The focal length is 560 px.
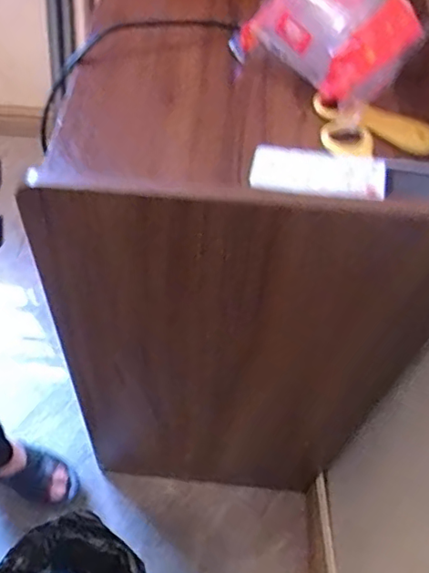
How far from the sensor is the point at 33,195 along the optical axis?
0.455 m

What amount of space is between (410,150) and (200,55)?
10.00 inches

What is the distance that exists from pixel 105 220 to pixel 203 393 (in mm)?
395

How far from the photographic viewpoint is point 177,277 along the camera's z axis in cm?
54.1

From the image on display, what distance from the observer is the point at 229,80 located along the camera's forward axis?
615 mm

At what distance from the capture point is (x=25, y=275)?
1381 millimetres

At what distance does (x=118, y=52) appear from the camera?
63.3cm

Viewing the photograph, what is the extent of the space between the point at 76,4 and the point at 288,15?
2.241ft

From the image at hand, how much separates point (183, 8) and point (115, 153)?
0.985 ft

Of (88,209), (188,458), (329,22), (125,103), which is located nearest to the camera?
(88,209)

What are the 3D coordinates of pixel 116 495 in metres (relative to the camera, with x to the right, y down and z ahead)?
(-0.192, 0.402, 1.087)

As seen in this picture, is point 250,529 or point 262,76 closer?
point 262,76

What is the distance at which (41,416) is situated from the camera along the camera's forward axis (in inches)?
44.44

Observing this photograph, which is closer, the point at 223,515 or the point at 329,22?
the point at 329,22

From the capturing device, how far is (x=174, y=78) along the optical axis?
61.5cm

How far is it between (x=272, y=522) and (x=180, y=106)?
0.802 metres

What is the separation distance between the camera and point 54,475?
1003 millimetres

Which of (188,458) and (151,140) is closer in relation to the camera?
(151,140)

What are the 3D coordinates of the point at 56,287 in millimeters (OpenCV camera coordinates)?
(-159, 1, 552)

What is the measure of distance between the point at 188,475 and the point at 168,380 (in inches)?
15.43

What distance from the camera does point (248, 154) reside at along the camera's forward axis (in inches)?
21.64

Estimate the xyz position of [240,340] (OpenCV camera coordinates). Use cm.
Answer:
(2.8, 6.2, 65.9)

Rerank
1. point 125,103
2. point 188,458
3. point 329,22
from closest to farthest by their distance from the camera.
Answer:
1. point 329,22
2. point 125,103
3. point 188,458
